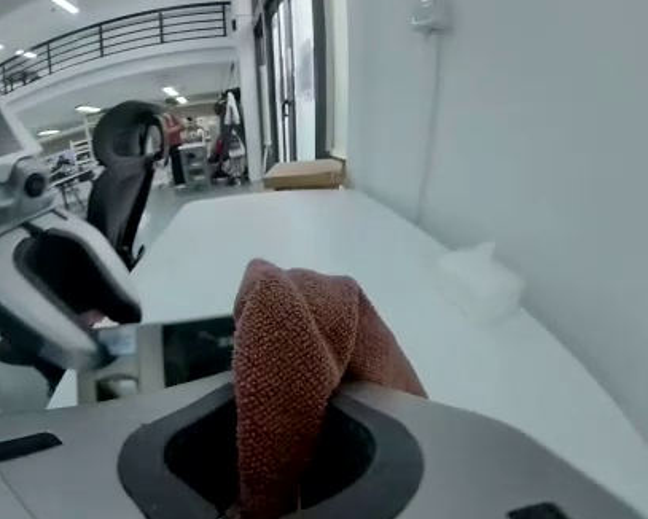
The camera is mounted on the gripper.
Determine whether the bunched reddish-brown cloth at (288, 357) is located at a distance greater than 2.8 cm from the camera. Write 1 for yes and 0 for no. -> 1
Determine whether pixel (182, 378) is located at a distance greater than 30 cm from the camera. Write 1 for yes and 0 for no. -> 0
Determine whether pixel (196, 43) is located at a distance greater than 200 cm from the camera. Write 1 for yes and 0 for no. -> 1
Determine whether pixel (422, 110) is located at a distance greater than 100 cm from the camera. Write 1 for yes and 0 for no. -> 0
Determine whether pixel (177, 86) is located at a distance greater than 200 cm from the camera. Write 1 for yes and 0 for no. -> 1
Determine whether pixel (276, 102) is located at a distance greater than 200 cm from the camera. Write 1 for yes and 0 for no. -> 1
